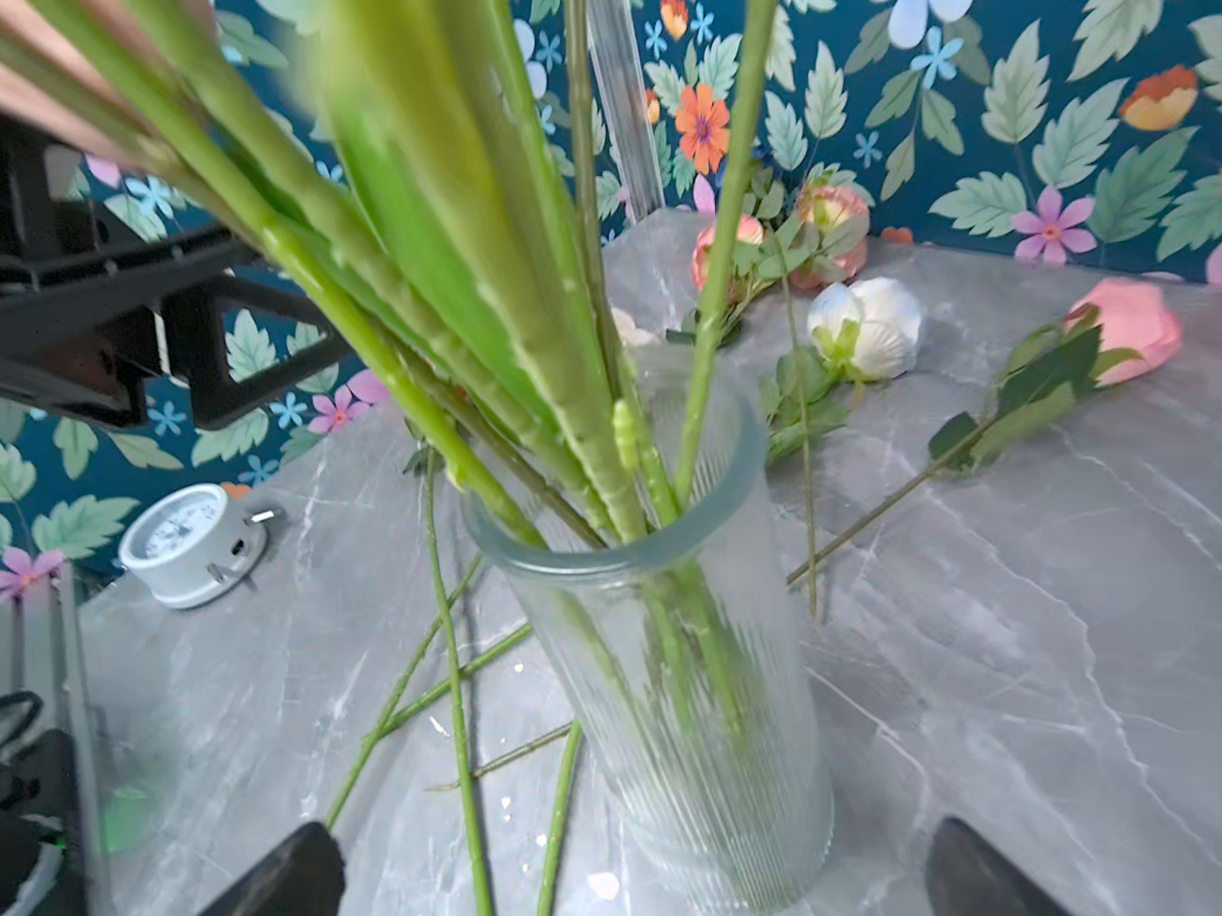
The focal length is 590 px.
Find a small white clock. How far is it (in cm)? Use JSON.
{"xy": [191, 545], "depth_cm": 43.7}
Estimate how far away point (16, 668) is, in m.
0.460
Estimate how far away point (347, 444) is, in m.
0.565
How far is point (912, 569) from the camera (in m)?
0.319
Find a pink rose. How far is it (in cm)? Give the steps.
Location: (1137, 324)
Opposite edges: (1111, 279), (1145, 372)
Size in the image = sqrt((1145 - 1111)^2 + (372 - 279)^2) = 99 px
True size: about 5.5 cm
Depth = focal length * true size / size in the image = 590 * 5.5 / 99 = 32.8 cm
